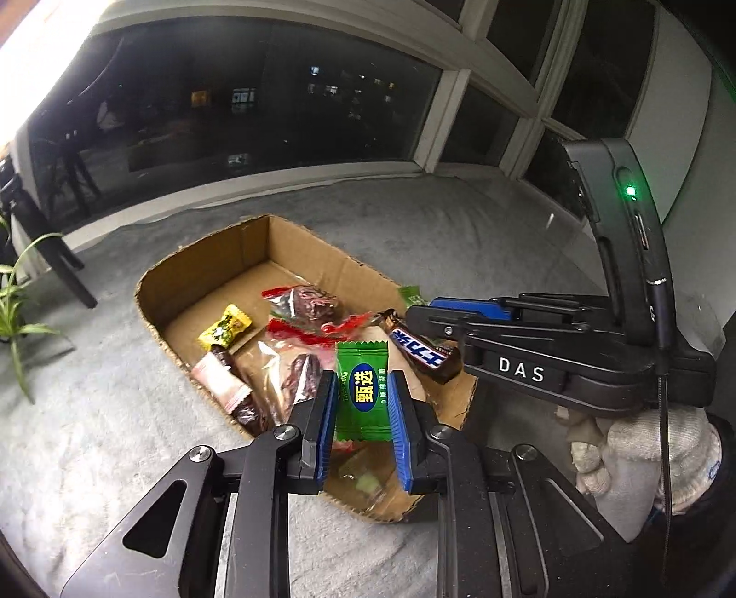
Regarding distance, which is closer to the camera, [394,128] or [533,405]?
[533,405]

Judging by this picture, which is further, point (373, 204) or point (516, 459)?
point (373, 204)

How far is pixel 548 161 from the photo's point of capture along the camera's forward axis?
3.282ft

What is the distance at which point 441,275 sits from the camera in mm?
386

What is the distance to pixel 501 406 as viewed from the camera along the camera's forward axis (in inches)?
10.04

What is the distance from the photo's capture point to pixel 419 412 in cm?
9.0

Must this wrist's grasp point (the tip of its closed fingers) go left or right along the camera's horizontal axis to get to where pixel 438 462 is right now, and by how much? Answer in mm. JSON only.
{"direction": "right", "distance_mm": 21}

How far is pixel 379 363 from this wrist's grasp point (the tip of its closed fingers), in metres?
0.01

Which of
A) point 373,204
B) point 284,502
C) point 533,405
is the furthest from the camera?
point 373,204

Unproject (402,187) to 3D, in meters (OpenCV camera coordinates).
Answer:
(0.088, -0.262, 0.590)

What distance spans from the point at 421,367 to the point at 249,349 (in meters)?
0.15

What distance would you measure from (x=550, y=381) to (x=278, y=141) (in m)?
0.52

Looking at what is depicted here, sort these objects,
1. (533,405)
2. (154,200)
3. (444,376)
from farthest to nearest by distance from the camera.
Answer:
(154,200), (533,405), (444,376)

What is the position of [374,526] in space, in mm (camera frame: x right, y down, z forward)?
(8, 159, 158)

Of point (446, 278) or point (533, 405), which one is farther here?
point (446, 278)

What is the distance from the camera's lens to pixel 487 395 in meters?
0.26

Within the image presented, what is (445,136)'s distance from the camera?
631mm

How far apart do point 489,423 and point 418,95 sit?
70.1 centimetres

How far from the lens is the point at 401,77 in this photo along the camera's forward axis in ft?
1.55

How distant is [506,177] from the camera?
1.11m

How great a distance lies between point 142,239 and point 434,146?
70.4cm

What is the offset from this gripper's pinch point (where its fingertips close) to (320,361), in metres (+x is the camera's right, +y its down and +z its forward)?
(-0.025, -0.002, 0.034)

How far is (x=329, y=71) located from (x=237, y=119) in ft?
0.62

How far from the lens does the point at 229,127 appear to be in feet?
1.15

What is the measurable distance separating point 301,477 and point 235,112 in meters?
0.48

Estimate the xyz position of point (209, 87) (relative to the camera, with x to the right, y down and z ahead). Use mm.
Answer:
(-224, -317, 275)

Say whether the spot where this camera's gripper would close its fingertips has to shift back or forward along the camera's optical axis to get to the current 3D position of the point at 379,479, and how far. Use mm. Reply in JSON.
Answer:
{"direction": "forward", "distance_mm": 44}
